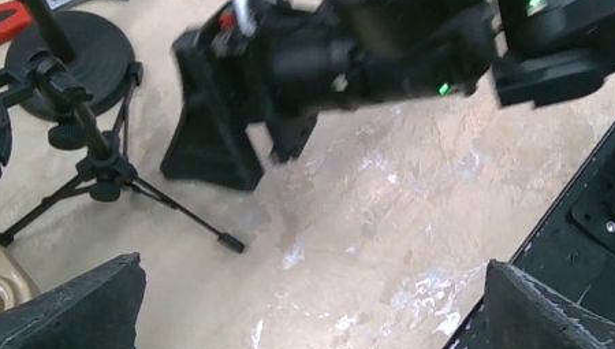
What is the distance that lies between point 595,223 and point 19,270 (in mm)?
444

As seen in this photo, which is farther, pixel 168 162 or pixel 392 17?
pixel 168 162

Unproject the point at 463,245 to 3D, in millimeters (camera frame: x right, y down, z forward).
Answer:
(136, 62, 501)

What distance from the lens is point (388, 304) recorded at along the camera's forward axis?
0.48 m

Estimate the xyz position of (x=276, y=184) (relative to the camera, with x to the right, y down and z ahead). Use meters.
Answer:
(-0.025, 0.008, 0.514)

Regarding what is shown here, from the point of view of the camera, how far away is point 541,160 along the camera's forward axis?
21.03 inches

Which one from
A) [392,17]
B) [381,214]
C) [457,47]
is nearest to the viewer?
[392,17]

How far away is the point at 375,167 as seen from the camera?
52.4 centimetres

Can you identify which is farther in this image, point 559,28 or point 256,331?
point 256,331

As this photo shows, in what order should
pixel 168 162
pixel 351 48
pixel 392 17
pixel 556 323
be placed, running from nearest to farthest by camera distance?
pixel 556 323 < pixel 392 17 < pixel 351 48 < pixel 168 162

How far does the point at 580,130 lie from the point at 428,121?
14.9 cm

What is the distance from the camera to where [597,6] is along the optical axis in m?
0.26

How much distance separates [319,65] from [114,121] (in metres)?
0.27

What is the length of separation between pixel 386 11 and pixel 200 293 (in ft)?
0.99

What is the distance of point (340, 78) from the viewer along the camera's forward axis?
0.32m

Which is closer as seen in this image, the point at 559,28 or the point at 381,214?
the point at 559,28

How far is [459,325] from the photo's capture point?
478 mm

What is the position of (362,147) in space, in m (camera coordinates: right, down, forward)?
(0.051, -0.025, 0.531)

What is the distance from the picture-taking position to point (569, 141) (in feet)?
1.78

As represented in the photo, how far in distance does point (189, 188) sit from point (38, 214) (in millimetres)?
118

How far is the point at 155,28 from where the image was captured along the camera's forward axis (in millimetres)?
565

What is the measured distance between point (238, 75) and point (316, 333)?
23.4 centimetres

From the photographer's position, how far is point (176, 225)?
49.7cm
